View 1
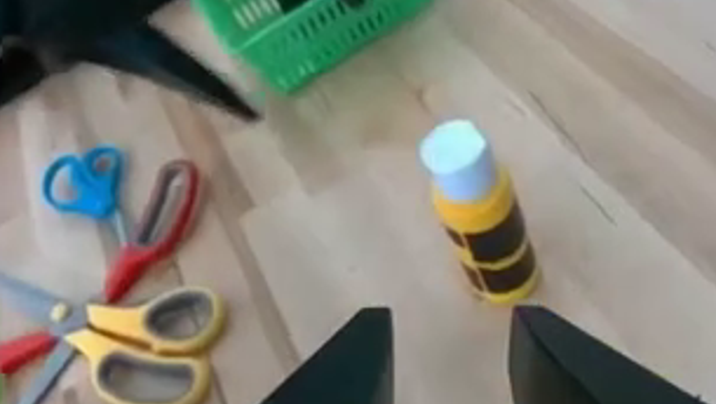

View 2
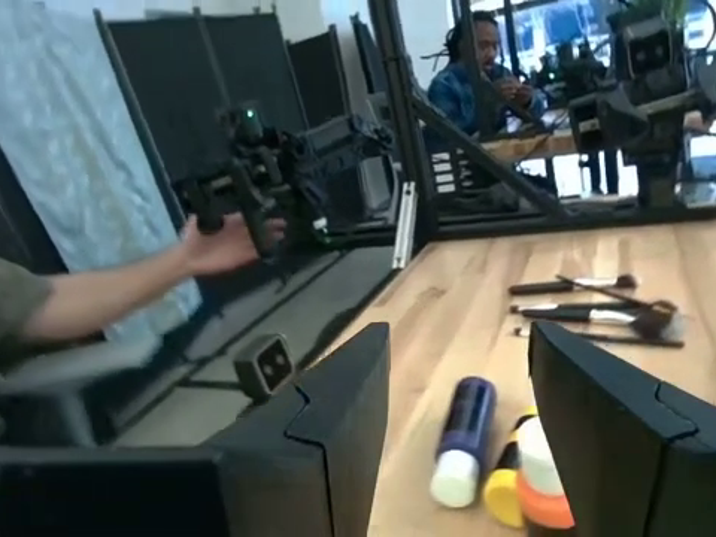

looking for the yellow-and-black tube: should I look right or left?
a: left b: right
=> b
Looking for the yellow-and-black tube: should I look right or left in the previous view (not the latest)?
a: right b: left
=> a
